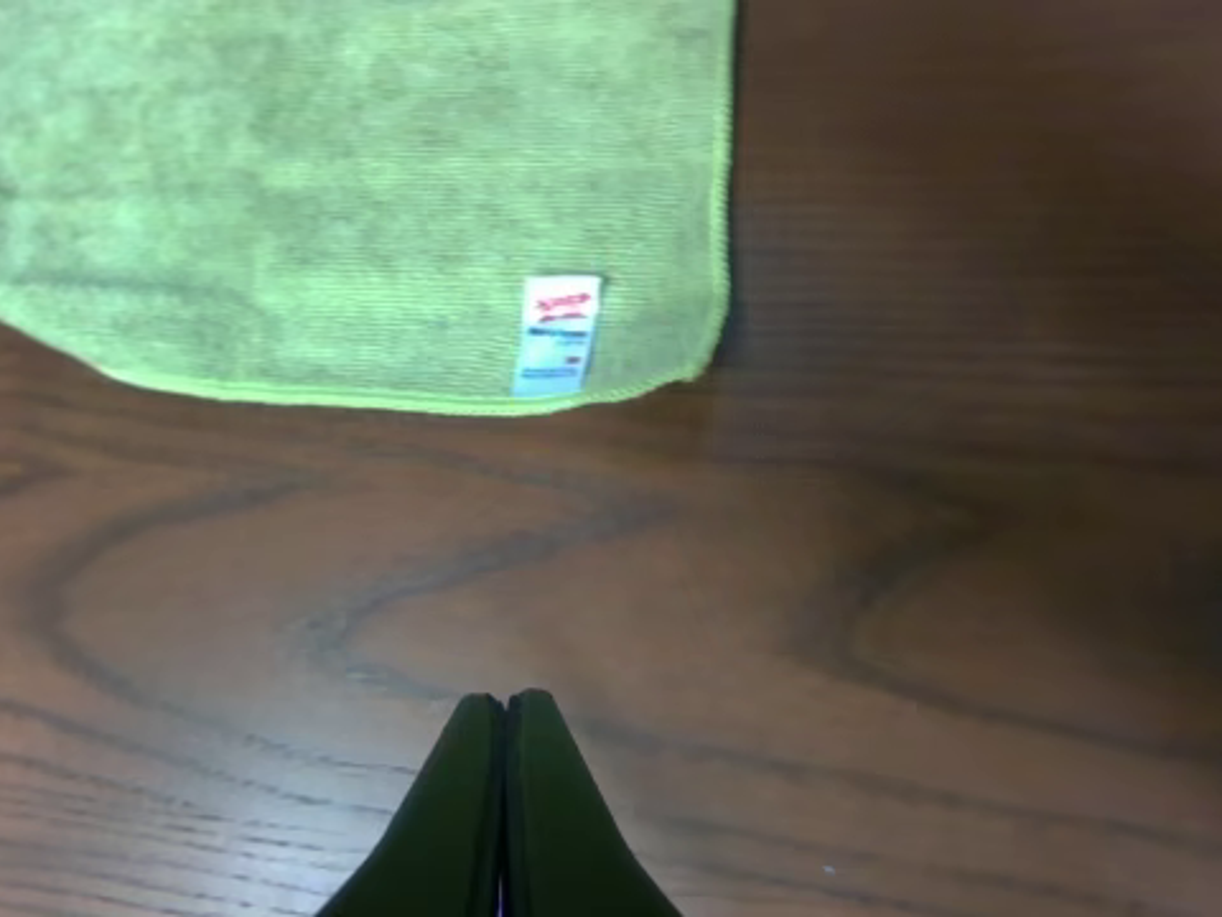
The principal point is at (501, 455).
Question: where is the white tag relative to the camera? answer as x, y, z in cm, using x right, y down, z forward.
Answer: [1.8, -4.6, 24.1]

